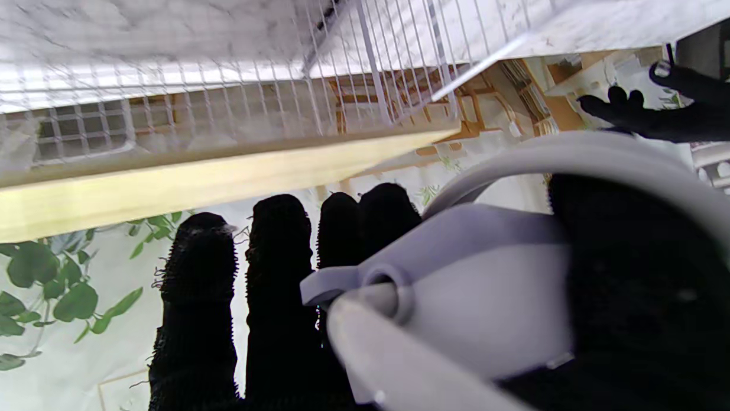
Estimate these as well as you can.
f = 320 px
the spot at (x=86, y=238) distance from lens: 58cm
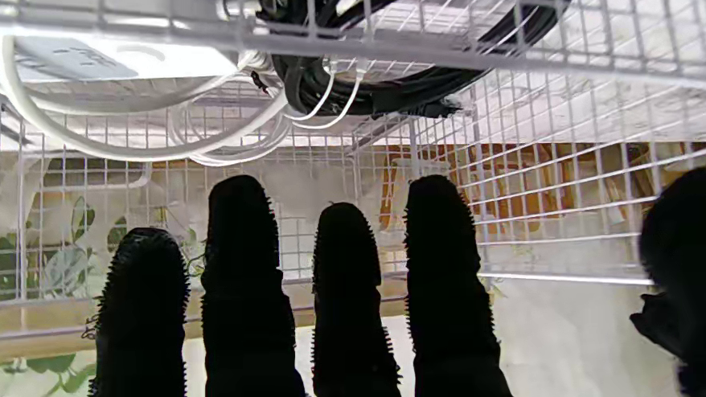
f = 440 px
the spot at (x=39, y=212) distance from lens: 72cm
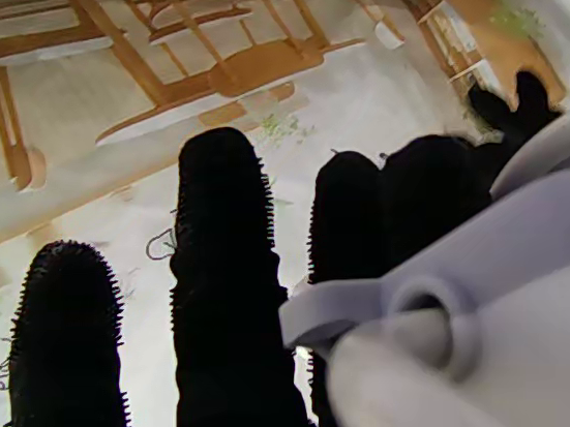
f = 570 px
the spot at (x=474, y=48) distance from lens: 95cm
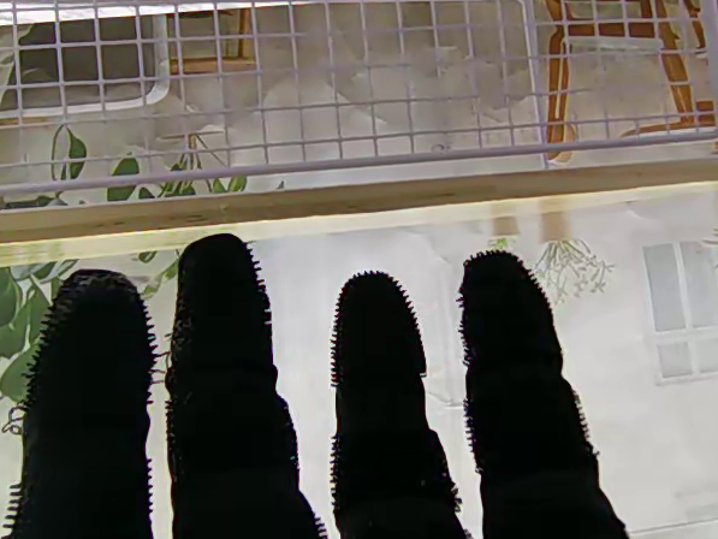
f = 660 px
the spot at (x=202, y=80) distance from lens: 71cm
